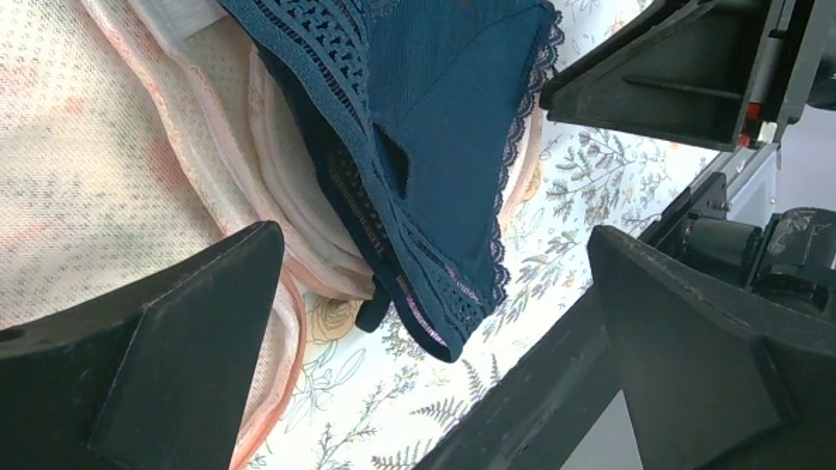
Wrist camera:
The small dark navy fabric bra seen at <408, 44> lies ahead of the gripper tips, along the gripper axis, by 9cm.
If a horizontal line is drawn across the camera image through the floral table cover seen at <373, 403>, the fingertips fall above it.
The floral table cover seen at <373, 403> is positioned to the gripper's left.
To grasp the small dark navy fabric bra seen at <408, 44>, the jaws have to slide left.
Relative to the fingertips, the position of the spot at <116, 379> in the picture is lower.
